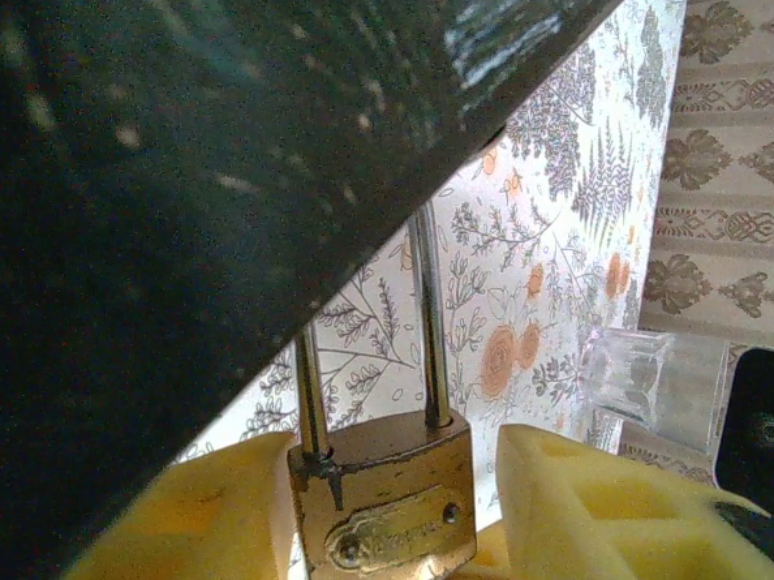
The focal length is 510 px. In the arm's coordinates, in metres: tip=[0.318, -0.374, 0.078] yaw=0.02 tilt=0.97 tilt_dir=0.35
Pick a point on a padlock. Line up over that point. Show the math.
Padlock: pixel (388, 510)
Spot straight below the gripper: (398, 453)
Error right in the image ≈ -0.011 m
Error up in the image ≈ -0.003 m
Image right, in the arm's axes = (cos(yaw), sin(yaw)) = (cos(0.02), sin(0.02)) = (1.000, 0.020)
Image up, in the arm's axes = (-sin(yaw), cos(yaw)) = (-0.020, 1.000)
Move = error right × image right + error up × image up = -0.011 × (1.000, 0.020) + (-0.003) × (-0.020, 1.000) = (-0.011, -0.003) m
New position = tip + move = (0.318, -0.374) + (-0.011, -0.003) = (0.307, -0.377) m
Distance to move = √((-0.011)² + (-0.003)²) = 0.011 m
Already lined up (within 0.02 m)? 0.011 < 0.02, so yes
